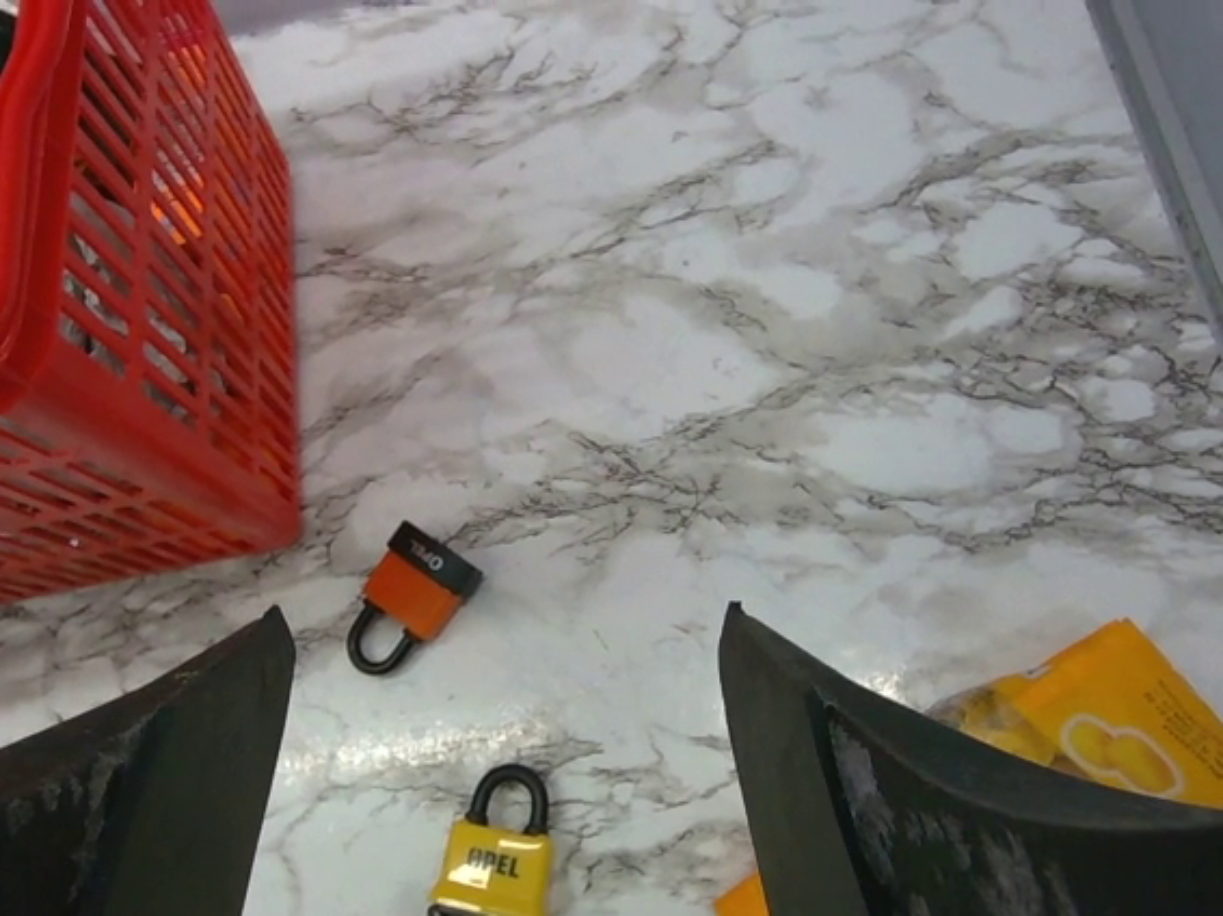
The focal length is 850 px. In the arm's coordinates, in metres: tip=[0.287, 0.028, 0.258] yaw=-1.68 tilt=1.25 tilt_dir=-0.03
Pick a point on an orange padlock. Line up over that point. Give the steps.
Orange padlock: pixel (424, 582)
Where the gripper would land: (646, 762)
Gap right in the image ≈ -0.097 m
Gap up in the image ≈ 0.083 m
Image right, in the arm's axes = (cos(yaw), sin(yaw)) = (cos(-1.68), sin(-1.68)) = (-0.109, -0.994)
Image up, in the arm's axes = (-sin(yaw), cos(yaw)) = (0.994, -0.109)
Move = gap right · image right + gap up · image up = -0.097 · (-0.109, -0.994) + 0.083 · (0.994, -0.109) = (0.093, 0.087) m
Goal = tip + move = (0.287, 0.028) + (0.093, 0.087) = (0.380, 0.115) m
Distance to move = √(0.093² + 0.087²) = 0.127 m
Lined up before the move (within 0.02 m)? 0.127 ≥ 0.02, so no
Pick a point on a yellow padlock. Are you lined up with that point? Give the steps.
Yellow padlock: pixel (491, 891)
Where the gripper would land: (646, 762)
Gap right in the image ≈ -0.062 m
Gap up in the image ≈ -0.051 m
Image right, in the arm's axes = (cos(yaw), sin(yaw)) = (cos(-1.68), sin(-1.68)) = (-0.109, -0.994)
Image up, in the arm's axes = (-sin(yaw), cos(yaw)) = (0.994, -0.109)
Move = gap right · image right + gap up · image up = -0.062 · (-0.109, -0.994) + (-0.051) · (0.994, -0.109) = (-0.044, 0.067) m
Goal = tip + move = (0.287, 0.028) + (-0.044, 0.067) = (0.243, 0.095) m
Distance to move = √((-0.044)² + 0.067²) = 0.080 m
Lined up (within 0.02 m)? 0.080 ≥ 0.02, so no
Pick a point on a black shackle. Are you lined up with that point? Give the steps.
Black shackle: pixel (504, 776)
Where the gripper would land: (646, 762)
Gap right in the image ≈ -0.061 m
Gap up in the image ≈ -0.006 m
Image right, in the arm's axes = (cos(yaw), sin(yaw)) = (cos(-1.68), sin(-1.68)) = (-0.109, -0.994)
Image up, in the arm's axes = (-sin(yaw), cos(yaw)) = (0.994, -0.109)
Move = gap right · image right + gap up · image up = -0.061 · (-0.109, -0.994) + (-0.006) · (0.994, -0.109) = (0.001, 0.061) m
Goal = tip + move = (0.287, 0.028) + (0.001, 0.061) = (0.288, 0.089) m
Distance to move = √(0.001² + 0.061²) = 0.061 m
Lined up (within 0.02 m)? 0.061 ≥ 0.02, so no
